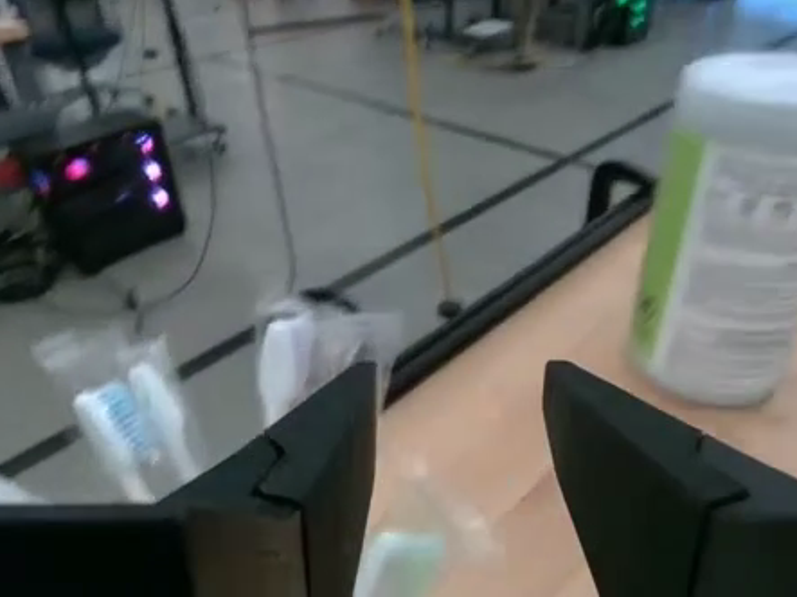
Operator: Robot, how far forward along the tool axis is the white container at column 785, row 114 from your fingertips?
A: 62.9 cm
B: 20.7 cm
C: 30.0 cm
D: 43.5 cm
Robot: B: 20.7 cm
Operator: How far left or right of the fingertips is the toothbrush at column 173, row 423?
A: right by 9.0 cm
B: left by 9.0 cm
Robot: B: left by 9.0 cm
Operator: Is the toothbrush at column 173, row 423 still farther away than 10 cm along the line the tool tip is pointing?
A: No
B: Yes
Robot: A: No
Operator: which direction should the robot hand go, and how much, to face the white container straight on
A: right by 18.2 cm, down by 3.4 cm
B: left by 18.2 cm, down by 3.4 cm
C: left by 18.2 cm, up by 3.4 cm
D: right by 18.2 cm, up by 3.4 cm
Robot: D: right by 18.2 cm, up by 3.4 cm
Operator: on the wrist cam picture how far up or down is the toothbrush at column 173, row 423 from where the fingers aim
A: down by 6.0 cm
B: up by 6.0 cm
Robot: A: down by 6.0 cm
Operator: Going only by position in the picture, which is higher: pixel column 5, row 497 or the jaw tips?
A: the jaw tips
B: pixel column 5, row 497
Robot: A: the jaw tips
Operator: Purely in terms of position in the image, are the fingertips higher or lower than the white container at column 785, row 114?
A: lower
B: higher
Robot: A: lower
